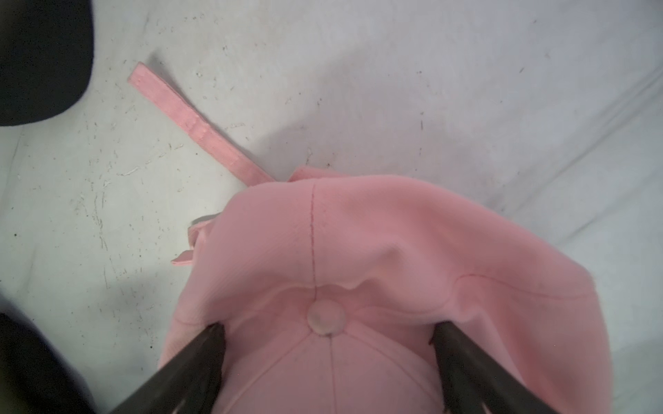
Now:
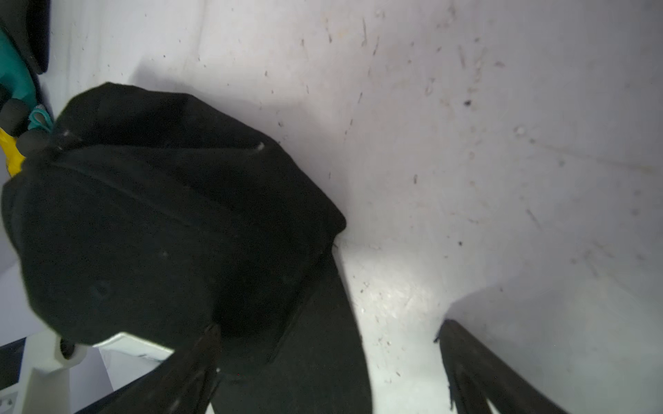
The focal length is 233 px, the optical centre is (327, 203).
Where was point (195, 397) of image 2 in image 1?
on the gripper
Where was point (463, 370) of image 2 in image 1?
on the gripper
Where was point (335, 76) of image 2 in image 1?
[106, 323]
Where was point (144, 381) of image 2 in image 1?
on the gripper
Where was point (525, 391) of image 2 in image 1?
on the gripper
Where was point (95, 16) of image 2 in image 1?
out of view
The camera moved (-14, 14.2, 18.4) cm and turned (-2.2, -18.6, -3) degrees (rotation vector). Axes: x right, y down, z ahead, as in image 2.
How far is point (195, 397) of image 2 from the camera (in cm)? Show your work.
Same point in image 1: it moves with the camera, so can't triangulate
Depth by eye ≈ 8.1 cm
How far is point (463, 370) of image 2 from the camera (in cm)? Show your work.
Same point in image 1: it moves with the camera, so can't triangulate
Depth by eye ≈ 8.0 cm
